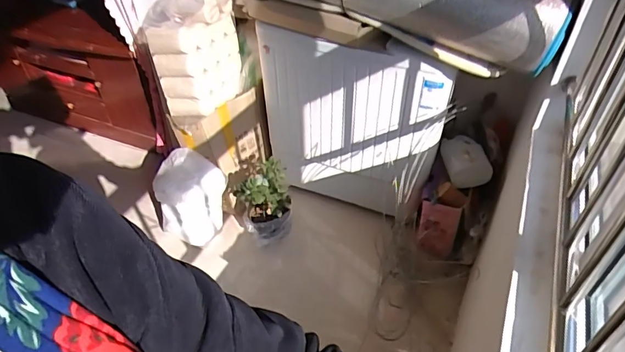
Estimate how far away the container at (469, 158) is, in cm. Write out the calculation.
Endpoints: (457, 135), (476, 187)
Actual span ≈ 21.7 cm
Span in pixels = √((476 − 457)² + (187 − 135)²) = 55 px
Focal length ≈ 430 px
Distance = focal length × actual span ÷ span in pixels = 430 × 21.7 ÷ 55 = 169.7 cm
